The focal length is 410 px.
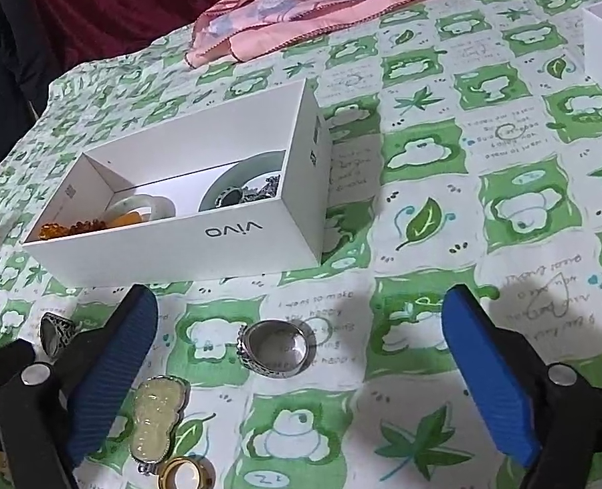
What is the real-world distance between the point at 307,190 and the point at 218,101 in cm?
20.1

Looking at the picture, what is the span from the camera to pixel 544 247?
0.469 feet

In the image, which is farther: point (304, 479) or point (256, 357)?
point (256, 357)

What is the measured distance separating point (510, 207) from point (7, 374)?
9.93 inches

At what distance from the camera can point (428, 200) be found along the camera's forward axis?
7.18 inches

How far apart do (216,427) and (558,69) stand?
266mm

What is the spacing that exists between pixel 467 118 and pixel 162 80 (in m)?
0.369

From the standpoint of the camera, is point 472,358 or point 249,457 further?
point 249,457

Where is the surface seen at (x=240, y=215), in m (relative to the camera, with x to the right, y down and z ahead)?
(-0.024, -0.012, 0.165)

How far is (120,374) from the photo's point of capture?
8.7cm

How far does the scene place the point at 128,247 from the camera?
0.644 ft

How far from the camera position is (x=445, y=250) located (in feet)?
0.534

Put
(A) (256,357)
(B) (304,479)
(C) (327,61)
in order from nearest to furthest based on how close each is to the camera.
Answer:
(B) (304,479)
(A) (256,357)
(C) (327,61)

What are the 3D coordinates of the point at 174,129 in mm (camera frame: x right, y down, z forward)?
(-82, -73, 249)

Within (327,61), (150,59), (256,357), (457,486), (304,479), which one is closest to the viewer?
(457,486)

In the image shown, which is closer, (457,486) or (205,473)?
(457,486)

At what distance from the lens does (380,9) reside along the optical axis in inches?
13.17

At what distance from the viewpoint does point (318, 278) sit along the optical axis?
182 mm

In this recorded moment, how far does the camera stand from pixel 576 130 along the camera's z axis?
0.168 m

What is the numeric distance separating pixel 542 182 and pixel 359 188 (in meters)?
0.091

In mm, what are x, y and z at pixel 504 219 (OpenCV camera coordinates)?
(86, -8, 159)

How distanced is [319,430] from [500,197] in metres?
0.122

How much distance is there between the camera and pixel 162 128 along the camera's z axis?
0.250 meters
